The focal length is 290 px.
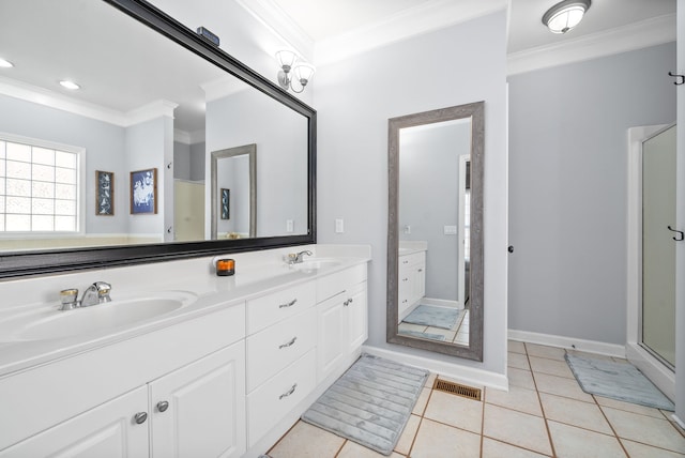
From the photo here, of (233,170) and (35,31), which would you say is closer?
(35,31)

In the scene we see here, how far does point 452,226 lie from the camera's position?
2199mm

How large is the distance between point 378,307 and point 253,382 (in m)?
1.33

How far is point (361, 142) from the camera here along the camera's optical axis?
7.98 ft

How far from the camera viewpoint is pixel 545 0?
2094 mm

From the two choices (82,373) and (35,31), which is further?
(35,31)

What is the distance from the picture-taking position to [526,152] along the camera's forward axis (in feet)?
8.98

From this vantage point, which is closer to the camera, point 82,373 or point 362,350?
point 82,373

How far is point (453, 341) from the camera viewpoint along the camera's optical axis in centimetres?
212

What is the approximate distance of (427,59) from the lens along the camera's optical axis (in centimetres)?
220

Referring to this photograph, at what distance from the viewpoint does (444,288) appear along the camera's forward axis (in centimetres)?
227

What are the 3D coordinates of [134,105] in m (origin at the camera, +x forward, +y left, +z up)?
(1.34, 0.95, 0.56)

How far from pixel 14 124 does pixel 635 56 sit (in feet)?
12.9

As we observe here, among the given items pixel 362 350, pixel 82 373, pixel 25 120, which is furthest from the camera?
pixel 362 350

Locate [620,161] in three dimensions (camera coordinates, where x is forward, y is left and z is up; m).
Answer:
(2.44, -2.31, 0.56)

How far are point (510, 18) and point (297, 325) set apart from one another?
2.76 m

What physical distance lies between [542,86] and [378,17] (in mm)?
1629

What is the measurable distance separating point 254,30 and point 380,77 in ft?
3.24

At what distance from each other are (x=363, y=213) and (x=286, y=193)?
646 mm

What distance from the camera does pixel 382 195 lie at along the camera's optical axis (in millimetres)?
2354

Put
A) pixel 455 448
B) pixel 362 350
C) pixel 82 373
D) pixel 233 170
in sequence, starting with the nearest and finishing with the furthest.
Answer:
1. pixel 82 373
2. pixel 455 448
3. pixel 233 170
4. pixel 362 350

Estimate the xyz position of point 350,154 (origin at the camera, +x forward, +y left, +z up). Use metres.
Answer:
(2.48, -0.07, 0.63)

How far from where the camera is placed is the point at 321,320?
5.81 feet
